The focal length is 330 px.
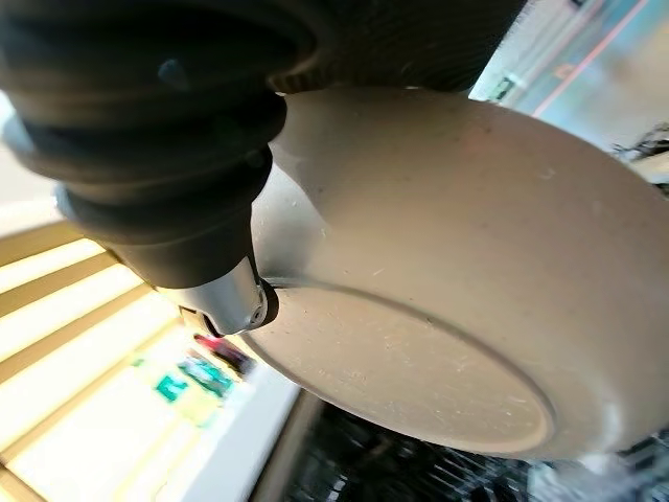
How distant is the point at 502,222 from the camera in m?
0.090

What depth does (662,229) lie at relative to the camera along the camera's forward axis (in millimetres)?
74

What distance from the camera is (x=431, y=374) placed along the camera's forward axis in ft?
0.452

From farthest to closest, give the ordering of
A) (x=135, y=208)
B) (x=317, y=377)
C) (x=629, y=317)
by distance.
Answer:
(x=317, y=377) > (x=629, y=317) > (x=135, y=208)

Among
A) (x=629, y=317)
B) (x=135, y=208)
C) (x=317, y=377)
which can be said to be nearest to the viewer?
(x=135, y=208)

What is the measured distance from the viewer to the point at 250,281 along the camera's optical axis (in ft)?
0.304

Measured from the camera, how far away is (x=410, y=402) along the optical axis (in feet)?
0.597

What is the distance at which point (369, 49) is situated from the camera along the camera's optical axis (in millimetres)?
87

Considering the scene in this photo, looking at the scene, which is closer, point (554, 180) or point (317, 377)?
point (554, 180)

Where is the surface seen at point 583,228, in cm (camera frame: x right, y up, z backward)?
(6.9, 1.0, -8.7)

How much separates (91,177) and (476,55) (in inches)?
4.53

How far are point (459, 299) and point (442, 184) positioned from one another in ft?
0.110

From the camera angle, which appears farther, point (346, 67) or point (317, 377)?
point (317, 377)

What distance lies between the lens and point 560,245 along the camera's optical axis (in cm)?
8.8

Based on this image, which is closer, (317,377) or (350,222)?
(350,222)

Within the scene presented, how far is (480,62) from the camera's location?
11.1cm

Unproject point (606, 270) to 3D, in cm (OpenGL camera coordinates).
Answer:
(7.6, -0.1, -8.7)

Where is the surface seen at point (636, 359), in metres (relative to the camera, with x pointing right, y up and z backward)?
(0.086, -0.025, -0.089)

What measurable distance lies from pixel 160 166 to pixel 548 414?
12.5cm

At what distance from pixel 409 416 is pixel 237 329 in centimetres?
14.0

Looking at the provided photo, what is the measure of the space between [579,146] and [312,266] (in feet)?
0.256

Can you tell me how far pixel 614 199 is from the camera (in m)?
0.076

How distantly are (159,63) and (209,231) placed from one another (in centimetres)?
3.2
